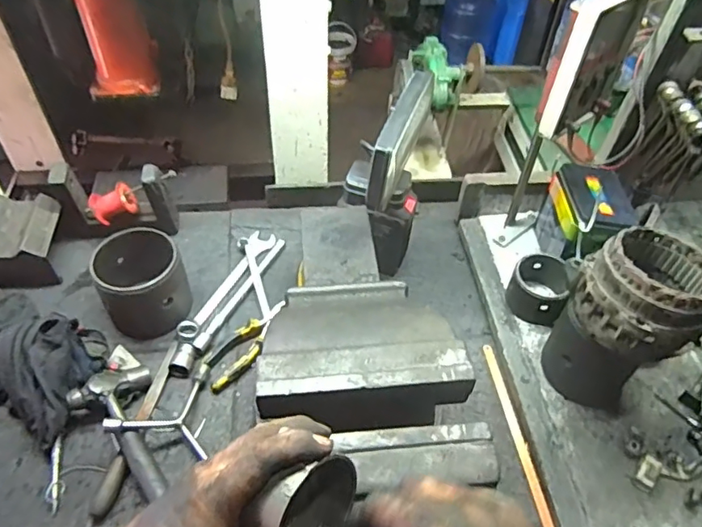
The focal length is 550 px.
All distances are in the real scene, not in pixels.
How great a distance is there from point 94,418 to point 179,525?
1.589 ft

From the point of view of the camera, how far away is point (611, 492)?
0.685m

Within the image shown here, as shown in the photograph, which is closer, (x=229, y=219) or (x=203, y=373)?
(x=203, y=373)

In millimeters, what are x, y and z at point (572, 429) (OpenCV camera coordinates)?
(298, 224, 740)

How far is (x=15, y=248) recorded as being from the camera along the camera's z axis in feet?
2.810

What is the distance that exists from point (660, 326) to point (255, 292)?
58.5 cm

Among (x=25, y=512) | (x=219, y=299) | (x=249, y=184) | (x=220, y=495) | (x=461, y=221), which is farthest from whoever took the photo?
(x=249, y=184)

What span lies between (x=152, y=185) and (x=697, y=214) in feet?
3.219

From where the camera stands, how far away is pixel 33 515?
0.680 meters

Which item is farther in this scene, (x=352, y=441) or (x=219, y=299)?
(x=219, y=299)

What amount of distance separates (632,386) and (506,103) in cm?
90.3

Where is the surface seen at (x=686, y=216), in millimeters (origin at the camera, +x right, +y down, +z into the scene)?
(626, -88, 1027)

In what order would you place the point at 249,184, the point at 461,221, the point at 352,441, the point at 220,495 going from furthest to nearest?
the point at 249,184 > the point at 461,221 > the point at 352,441 > the point at 220,495

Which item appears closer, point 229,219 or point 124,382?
point 124,382

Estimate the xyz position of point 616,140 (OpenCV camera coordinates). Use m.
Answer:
(0.428, -0.198, 0.885)

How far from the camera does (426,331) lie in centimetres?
54.5

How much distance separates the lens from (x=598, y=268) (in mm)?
622

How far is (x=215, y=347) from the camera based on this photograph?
2.720ft

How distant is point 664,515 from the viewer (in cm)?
66.8

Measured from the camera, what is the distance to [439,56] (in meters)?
1.128

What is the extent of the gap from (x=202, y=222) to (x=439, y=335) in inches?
24.30

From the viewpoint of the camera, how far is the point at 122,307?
2.732 feet

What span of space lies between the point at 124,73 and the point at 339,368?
848 mm
